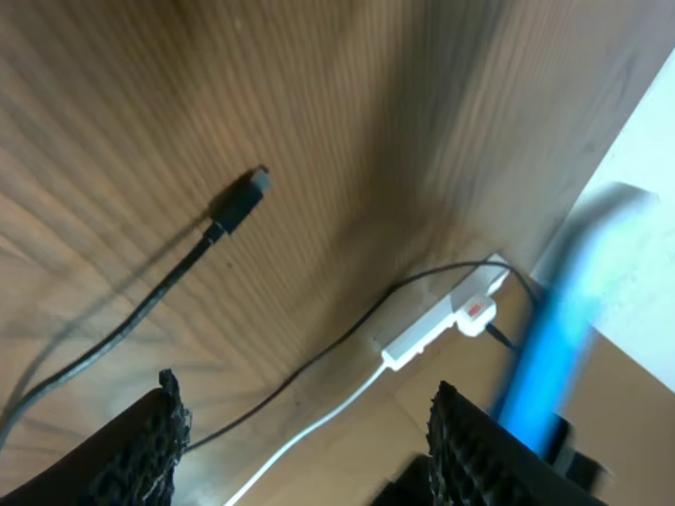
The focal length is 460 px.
1. The surface at x=547, y=472 to the surface at x=516, y=104, how far? Reply in plain English.
~301 mm
2. Which of the surface at x=452, y=329 and the surface at x=516, y=104 is at the greater distance from the camera? Reply in plain English.
The surface at x=452, y=329 is farther.
3. What distance is there between the surface at x=502, y=113 and the surface at x=198, y=267? Reply in plain English.
Roughly 228 mm.
4. I need the depth offset of the surface at x=502, y=113 relative to the surface at x=547, y=472, please. Reply in plain English.
About 249 mm further away.
5. Which object has the greater depth, the surface at x=516, y=297 or the surface at x=184, y=115? Reply in plain English.
The surface at x=516, y=297 is deeper.
6. Tell me the distance from the viewpoint to the surface at x=198, y=267. Reply in plain English.
Maybe 207 mm.
